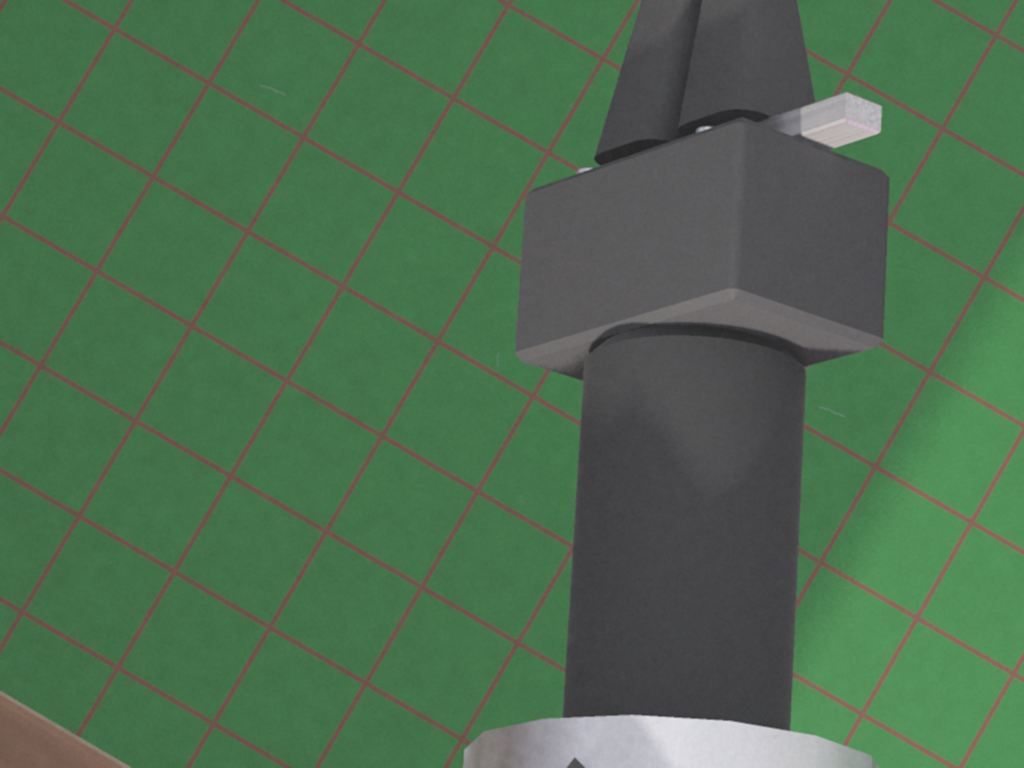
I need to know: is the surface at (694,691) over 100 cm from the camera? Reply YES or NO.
NO

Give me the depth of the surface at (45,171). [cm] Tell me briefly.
The depth at the surface at (45,171) is 204 cm.

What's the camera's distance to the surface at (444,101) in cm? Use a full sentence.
The camera is separated from the surface at (444,101) by 204 cm.

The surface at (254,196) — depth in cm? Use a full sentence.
The camera's distance to the surface at (254,196) comes out to 204 cm.

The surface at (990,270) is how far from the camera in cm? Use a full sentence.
The estimated depth of the surface at (990,270) from the camera is 204 cm.

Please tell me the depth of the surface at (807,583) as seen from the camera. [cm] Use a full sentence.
Measured from the camera, the surface at (807,583) is 202 cm away.

